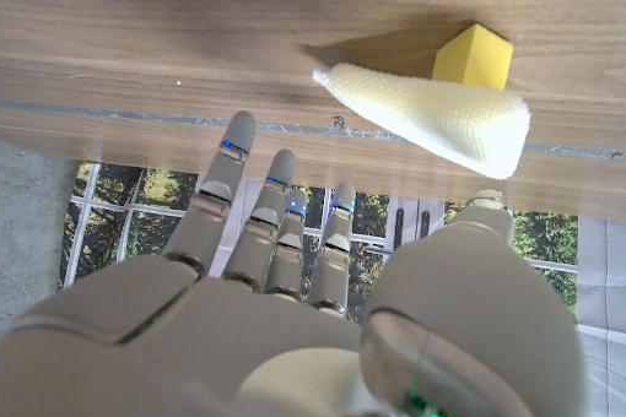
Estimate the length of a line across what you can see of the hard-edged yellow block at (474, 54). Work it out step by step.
True size ≈ 3.2 cm
Endpoints: (440, 49), (510, 60)
Size in the image = √((510 − 440)² + (60 − 49)²) = 71 px
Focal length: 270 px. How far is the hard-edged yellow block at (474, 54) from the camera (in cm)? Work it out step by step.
Depth = focal length × true size / size in the image = 270 × 3.2 / 71 = 12.2 cm
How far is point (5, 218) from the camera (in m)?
0.506
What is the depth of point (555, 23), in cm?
12.0
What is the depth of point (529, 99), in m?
0.174
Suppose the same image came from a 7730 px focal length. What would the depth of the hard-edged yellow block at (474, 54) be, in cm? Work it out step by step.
Depth = focal length × true size / size in the image = 7730 × 3.2 / 71 = 348.4 cm
